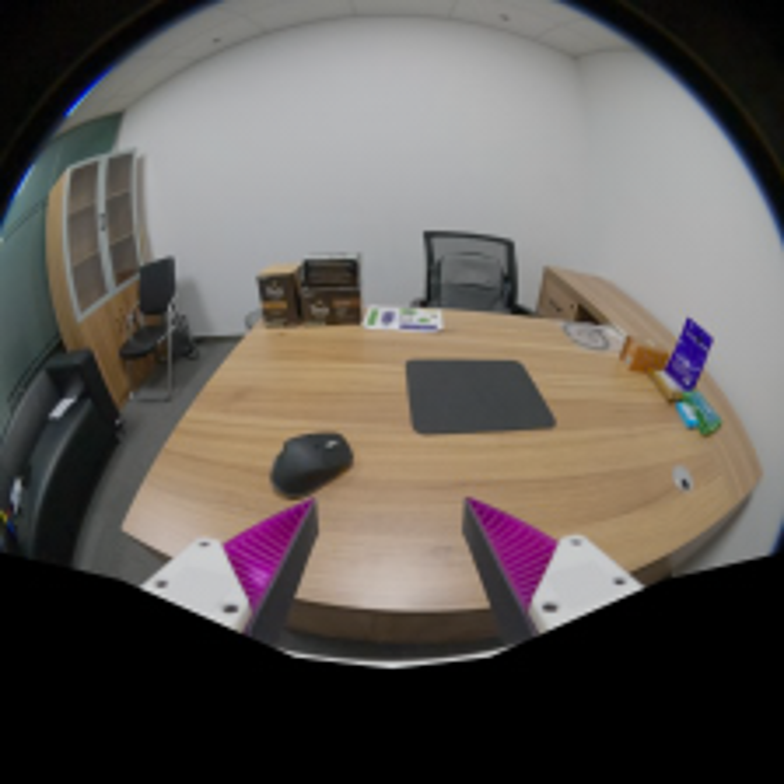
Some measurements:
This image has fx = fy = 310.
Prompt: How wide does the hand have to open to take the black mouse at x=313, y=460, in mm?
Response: 68 mm

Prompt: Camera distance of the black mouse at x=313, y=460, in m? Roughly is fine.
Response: 0.37 m

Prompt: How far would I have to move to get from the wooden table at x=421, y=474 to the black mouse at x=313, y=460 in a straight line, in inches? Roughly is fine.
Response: 6 in

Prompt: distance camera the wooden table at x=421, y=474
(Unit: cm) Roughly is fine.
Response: 41 cm

